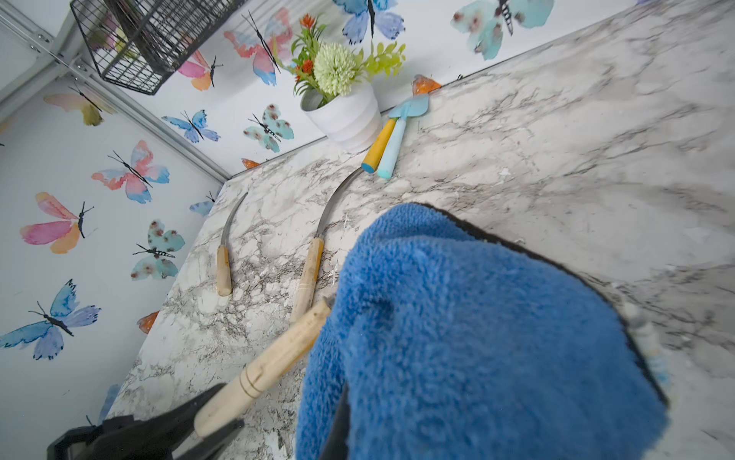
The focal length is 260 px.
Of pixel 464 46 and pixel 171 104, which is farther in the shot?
pixel 171 104

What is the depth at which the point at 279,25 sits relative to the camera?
462 millimetres

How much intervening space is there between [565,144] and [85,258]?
894 millimetres

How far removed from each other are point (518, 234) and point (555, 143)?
0.12m

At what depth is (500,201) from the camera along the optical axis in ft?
1.00

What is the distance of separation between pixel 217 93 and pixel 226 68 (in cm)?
7.7

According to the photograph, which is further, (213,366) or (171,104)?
(171,104)

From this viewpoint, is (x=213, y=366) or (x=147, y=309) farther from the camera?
(x=147, y=309)

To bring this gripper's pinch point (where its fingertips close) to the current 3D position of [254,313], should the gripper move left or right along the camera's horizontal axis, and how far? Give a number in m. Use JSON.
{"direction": "left", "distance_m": 0.194}

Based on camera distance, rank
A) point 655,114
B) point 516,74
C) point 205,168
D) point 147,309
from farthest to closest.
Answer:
1. point 205,168
2. point 147,309
3. point 516,74
4. point 655,114

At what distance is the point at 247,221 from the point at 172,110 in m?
0.34

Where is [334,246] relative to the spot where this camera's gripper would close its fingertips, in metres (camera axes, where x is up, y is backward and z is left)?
(0.024, -0.317, 0.057)

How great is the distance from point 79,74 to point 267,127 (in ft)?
1.28

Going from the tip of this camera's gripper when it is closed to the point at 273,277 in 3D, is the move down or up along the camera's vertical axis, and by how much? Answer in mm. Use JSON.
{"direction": "down", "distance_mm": 30}

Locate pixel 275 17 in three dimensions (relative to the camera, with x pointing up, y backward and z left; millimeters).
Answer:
(346, -453, 165)

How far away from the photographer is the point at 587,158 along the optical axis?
27.9 cm

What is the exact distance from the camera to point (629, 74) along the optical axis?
29.8 cm

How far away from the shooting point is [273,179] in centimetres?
63.0

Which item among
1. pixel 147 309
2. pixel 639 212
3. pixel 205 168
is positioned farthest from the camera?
pixel 205 168

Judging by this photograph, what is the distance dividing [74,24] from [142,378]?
639mm

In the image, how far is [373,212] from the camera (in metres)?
0.40

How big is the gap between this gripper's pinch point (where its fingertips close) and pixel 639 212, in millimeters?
288

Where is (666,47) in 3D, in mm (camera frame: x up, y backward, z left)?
(192, -292, -339)

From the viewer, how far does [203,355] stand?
446 millimetres

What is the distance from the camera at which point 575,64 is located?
34.3 centimetres

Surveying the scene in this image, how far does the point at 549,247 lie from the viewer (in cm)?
25.6

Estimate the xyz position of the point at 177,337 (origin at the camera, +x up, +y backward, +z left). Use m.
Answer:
(-0.203, -0.510, 0.382)
